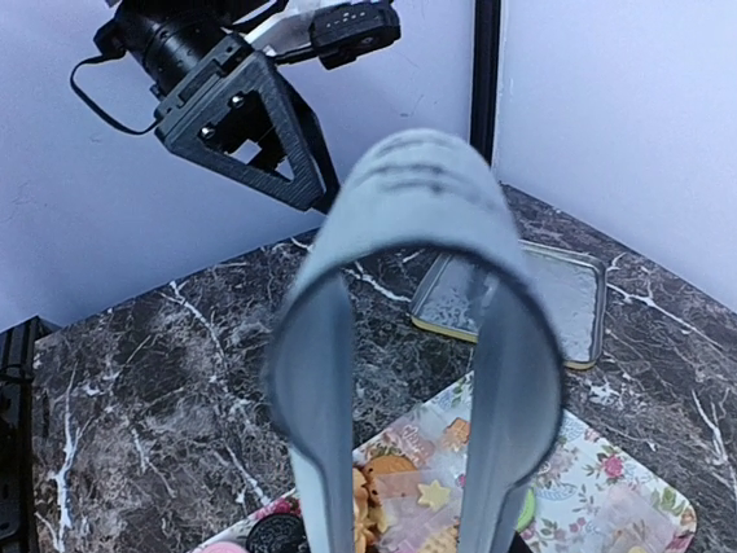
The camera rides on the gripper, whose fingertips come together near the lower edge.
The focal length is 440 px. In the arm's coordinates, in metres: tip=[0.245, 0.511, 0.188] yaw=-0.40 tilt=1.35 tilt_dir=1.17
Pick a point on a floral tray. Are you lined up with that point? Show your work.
Floral tray: pixel (602, 505)
Spot straight below the gripper: below the picture
Error right in the picture ≈ 0.138 m
Error up in the picture ≈ 0.083 m
Picture right, in the arm's axes = (cos(yaw), sin(yaw)) = (cos(-0.40), sin(-0.40)) = (0.921, -0.389)
Picture up, in the arm's axes = (-sin(yaw), cos(yaw)) = (0.389, 0.921)
Move = error right * picture right + error up * picture up = 0.138 * (0.921, -0.389) + 0.083 * (0.389, 0.921) = (0.159, 0.023) m
Target = tip + move = (0.245, 0.511) + (0.159, 0.023) = (0.404, 0.534) m
Distance to move = sqrt(0.159^2 + 0.023^2) = 0.161 m
Lined up (within 0.02 m)? 0.161 >= 0.02, so no
